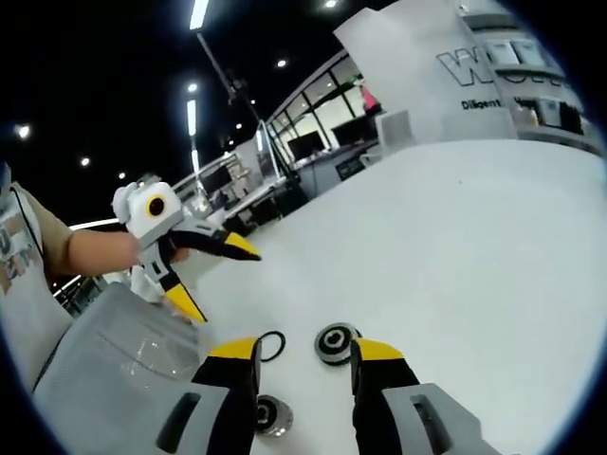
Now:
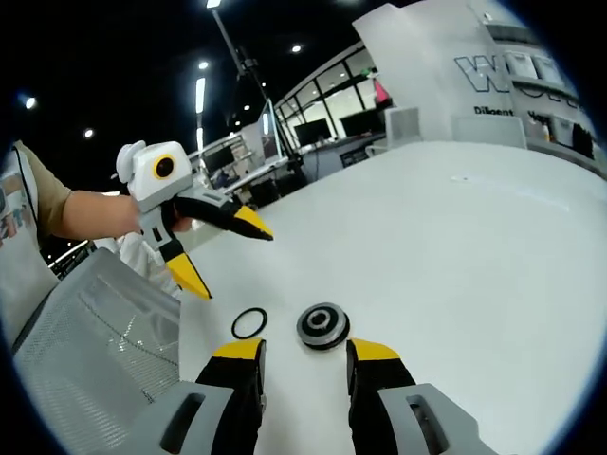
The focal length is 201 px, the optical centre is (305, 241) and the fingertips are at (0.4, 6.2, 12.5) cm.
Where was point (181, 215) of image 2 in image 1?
[178, 246]
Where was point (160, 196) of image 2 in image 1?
[156, 232]
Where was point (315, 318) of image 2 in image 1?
[331, 338]
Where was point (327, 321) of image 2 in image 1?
[342, 340]
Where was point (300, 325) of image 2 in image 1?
[317, 344]
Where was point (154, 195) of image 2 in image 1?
[150, 232]
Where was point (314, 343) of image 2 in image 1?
[331, 360]
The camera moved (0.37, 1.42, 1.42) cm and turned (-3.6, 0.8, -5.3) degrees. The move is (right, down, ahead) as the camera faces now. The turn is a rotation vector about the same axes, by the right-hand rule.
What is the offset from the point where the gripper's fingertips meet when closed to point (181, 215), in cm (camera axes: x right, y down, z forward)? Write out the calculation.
Match in image 1: (178, 246)
Lens distortion: too large to triangulate
Estimated depth ≈ 21.7 cm
Right of the camera ≈ -15.6 cm
Down from the camera ≈ -3.3 cm
From the fingertips = (right, down, depth) - fingertips = (-15.6, -3.3, 21.7) - (0.4, 6.2, 12.5) = (-16.0, -9.5, 9.2) cm
Would closing now pinch that exact spot? no
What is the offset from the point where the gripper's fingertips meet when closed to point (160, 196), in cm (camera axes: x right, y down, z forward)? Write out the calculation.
Match in image 1: (156, 232)
Lens distortion: too large to triangulate
Estimated depth ≈ 17.3 cm
Right of the camera ≈ -15.8 cm
Down from the camera ≈ -4.9 cm
From the fingertips = (right, down, depth) - fingertips = (-15.8, -4.9, 17.3) - (0.4, 6.2, 12.5) = (-16.2, -11.1, 4.8) cm
Would closing now pinch that exact spot? no
